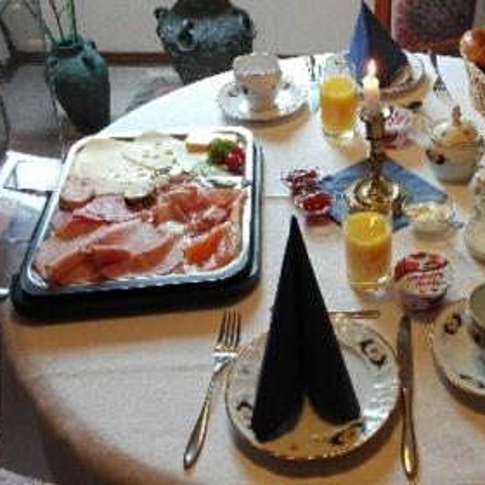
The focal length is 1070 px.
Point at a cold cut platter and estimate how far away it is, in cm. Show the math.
Pixel: (148, 226)
Endpoints: (12, 288), (260, 174)
Span in the image = sqrt((260 - 12)^2 + (288 - 174)^2) = 273 px
Physical span ≈ 34.3 cm
Depth = focal length * physical span / span in the image = 1070 * 34.3 / 273 = 134.4 cm
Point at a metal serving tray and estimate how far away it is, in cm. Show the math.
Pixel: (151, 284)
Endpoints: (14, 307), (260, 222)
Span in the image = sqrt((260 - 14)^2 + (307 - 222)^2) = 260 px
Physical span ≈ 30.6 cm
Depth = focal length * physical span / span in the image = 1070 * 30.6 / 260 = 125.9 cm
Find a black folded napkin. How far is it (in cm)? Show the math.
Pixel: (300, 352)
Endpoints: (290, 428), (293, 217)
Span in the image = sqrt((293 - 290)^2 + (428 - 217)^2) = 211 px
Physical span ≈ 22.4 cm
Depth = focal length * physical span / span in the image = 1070 * 22.4 / 211 = 113.6 cm
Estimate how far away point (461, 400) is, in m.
1.16
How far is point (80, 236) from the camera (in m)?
1.33
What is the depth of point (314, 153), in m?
1.53
